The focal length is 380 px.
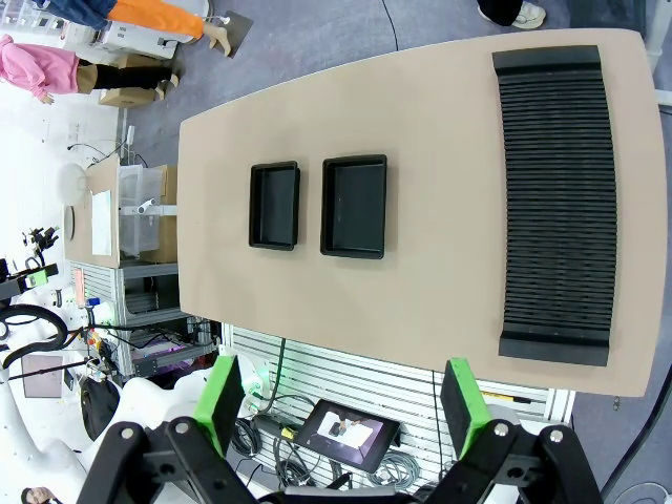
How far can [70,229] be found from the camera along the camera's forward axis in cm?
219.0

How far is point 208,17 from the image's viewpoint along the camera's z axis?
2.262 m

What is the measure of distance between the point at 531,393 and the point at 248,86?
2152mm

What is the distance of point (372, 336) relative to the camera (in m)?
0.721

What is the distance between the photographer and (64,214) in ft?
7.422

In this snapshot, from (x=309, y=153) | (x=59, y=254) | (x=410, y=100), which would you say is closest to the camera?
(x=410, y=100)

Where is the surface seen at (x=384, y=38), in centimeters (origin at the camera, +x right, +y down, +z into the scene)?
(23.7, -106.0, 155.5)

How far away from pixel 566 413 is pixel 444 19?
5.227 ft

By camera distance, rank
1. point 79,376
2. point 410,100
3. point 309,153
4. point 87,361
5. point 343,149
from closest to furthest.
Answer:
point 410,100 < point 343,149 < point 309,153 < point 87,361 < point 79,376

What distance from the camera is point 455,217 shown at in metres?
0.610

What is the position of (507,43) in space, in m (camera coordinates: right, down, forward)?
(0.296, -0.373, 0.518)

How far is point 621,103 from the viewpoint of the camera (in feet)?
1.381

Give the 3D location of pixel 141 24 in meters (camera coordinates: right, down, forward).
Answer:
(-1.249, -1.529, 1.849)

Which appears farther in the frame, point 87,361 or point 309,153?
point 87,361

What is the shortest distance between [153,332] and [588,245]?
2.413 meters

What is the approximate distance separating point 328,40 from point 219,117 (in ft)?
3.689

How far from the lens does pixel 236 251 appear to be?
0.929 meters

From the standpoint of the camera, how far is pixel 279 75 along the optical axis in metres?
1.922

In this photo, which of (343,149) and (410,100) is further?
(343,149)

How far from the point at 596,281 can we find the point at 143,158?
332.5 cm

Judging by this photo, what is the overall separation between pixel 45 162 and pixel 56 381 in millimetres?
1894

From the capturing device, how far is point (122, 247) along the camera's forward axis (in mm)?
1991

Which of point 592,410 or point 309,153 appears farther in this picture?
point 592,410
